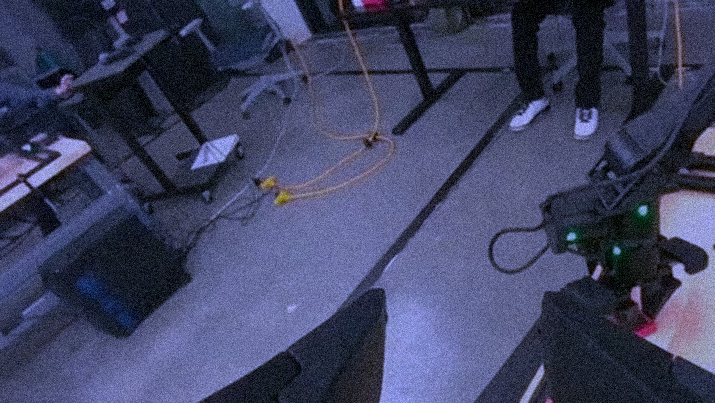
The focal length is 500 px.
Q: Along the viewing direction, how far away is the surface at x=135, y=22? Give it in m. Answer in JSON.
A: {"answer_m": 3.24}
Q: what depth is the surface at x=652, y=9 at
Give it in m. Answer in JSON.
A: {"answer_m": 2.62}
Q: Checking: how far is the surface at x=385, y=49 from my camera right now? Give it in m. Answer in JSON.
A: {"answer_m": 4.27}
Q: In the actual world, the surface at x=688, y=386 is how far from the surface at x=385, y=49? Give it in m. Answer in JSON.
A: {"answer_m": 4.41}
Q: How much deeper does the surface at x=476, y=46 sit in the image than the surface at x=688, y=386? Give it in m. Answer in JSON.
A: {"answer_m": 3.57}
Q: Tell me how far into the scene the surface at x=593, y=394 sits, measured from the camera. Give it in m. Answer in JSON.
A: {"answer_m": 0.07}
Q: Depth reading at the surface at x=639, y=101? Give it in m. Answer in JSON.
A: {"answer_m": 2.23}
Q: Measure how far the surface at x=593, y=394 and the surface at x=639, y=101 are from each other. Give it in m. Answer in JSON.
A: {"answer_m": 2.57}
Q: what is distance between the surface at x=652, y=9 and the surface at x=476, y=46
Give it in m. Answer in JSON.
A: {"answer_m": 1.26}
